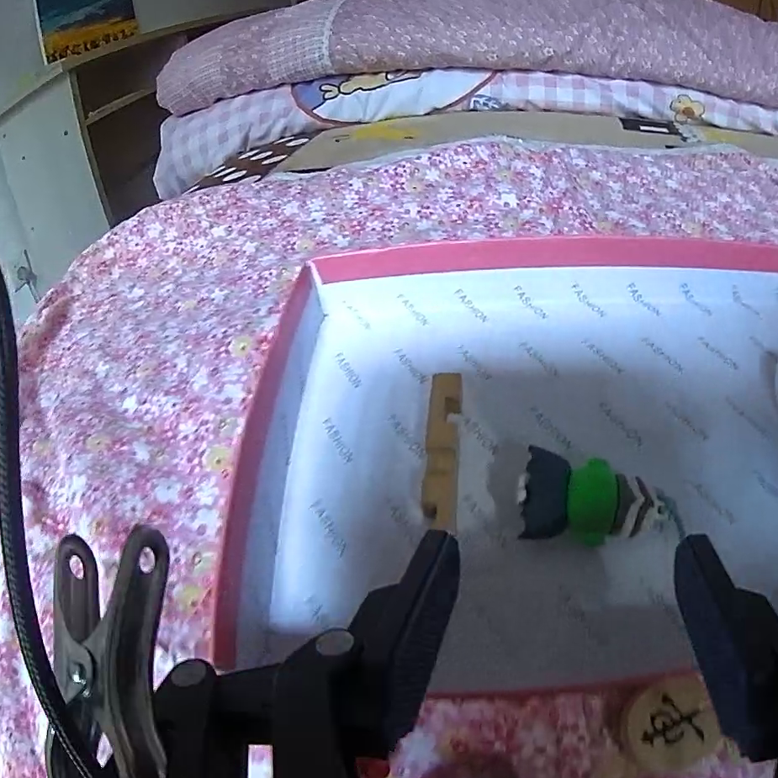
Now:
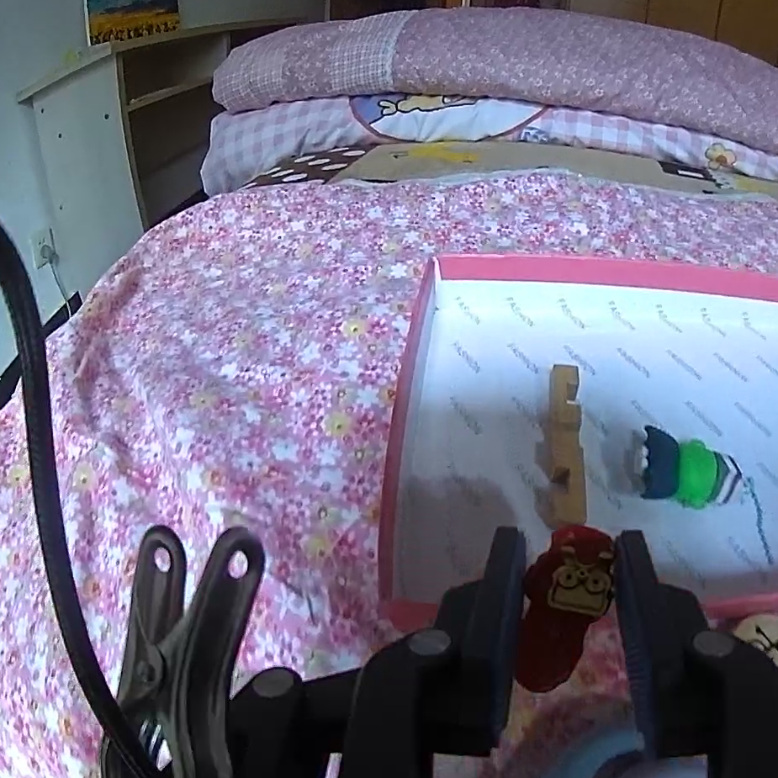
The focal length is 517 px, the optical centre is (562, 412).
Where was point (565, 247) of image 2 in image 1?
[489, 223]
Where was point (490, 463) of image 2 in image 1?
[360, 498]
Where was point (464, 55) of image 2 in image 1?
[402, 28]
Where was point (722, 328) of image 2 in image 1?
[657, 306]
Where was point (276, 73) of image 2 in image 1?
[214, 71]
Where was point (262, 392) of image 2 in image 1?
[156, 426]
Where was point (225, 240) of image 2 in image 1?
[151, 255]
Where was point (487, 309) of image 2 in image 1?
[378, 310]
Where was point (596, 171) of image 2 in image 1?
[546, 134]
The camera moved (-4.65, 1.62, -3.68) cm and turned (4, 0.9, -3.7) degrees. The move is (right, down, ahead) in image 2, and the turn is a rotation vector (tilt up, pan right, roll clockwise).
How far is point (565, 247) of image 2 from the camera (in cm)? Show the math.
Match in image 1: (489, 223)
Lens distortion: too large to triangulate
Estimated depth ≈ 35.4 cm
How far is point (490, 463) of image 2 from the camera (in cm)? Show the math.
Match in image 1: (360, 498)
Lens distortion: too large to triangulate
Estimated depth ≈ 20.1 cm
